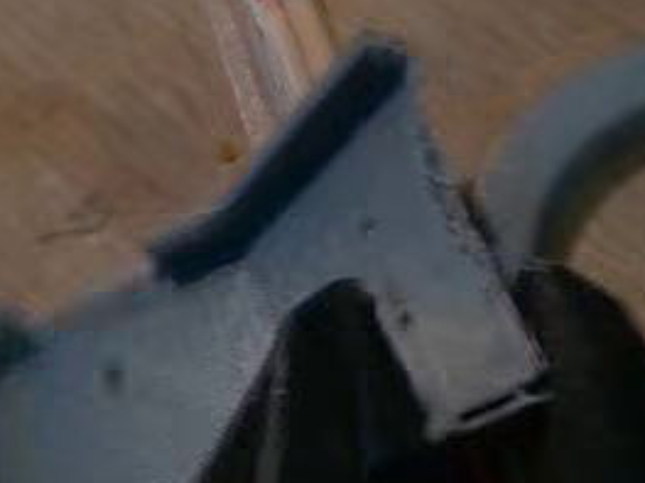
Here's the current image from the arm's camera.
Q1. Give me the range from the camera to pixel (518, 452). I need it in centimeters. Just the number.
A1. 10.4

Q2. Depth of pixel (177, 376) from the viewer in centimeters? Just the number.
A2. 13.2

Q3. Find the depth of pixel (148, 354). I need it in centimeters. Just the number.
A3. 13.6

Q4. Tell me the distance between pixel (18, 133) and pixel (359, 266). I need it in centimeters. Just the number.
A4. 8.7

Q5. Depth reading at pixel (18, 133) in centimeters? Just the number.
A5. 18.1

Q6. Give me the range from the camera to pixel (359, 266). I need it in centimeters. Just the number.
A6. 12.1

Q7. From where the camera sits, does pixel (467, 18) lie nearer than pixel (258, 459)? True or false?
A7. false

